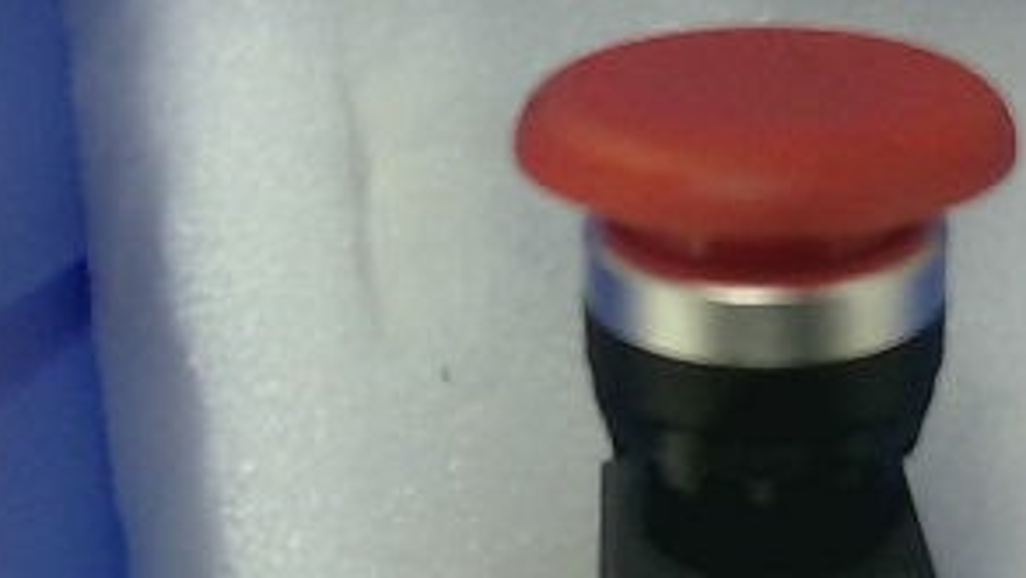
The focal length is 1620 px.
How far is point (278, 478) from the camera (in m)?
0.234
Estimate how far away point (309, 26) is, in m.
0.222
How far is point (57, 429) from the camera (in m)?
0.220
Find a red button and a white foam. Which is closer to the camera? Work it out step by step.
Red button: pixel (758, 152), depth ≈ 12.8 cm
White foam: pixel (355, 425), depth ≈ 23.2 cm
Depths: 12.8 < 23.2
Answer: red button
